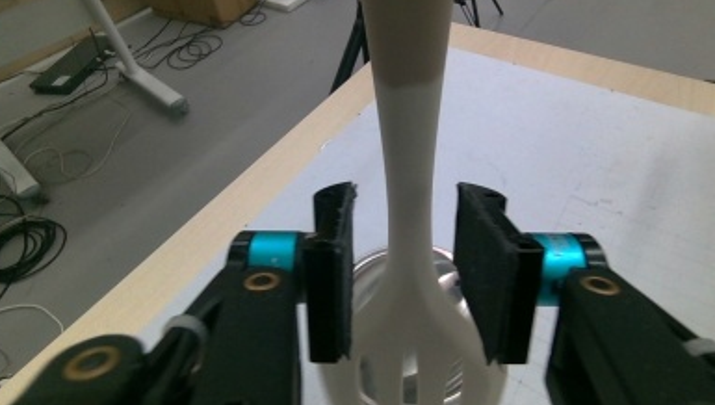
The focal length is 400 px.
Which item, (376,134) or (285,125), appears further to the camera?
(285,125)

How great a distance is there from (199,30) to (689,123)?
6.997ft

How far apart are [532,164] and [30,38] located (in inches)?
69.45

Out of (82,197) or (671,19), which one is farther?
(671,19)

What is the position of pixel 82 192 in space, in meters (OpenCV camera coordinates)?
(-0.942, -0.035, 1.392)

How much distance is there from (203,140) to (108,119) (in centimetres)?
46.5

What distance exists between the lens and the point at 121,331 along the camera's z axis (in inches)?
14.15

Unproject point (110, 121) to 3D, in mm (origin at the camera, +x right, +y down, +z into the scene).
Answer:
(-991, -325, 1626)

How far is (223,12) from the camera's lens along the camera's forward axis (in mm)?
2000

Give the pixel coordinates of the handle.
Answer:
(405, 162)

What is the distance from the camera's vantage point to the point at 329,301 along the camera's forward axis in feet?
0.25

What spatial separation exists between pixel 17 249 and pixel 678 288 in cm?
161.0

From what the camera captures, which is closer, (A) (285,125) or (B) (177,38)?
(A) (285,125)

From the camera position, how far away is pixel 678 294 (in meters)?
0.33

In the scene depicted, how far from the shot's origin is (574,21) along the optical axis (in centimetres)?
181.4

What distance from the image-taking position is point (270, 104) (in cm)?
160.4

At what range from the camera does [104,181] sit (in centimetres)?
141.7

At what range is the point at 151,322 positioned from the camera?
14.09 inches
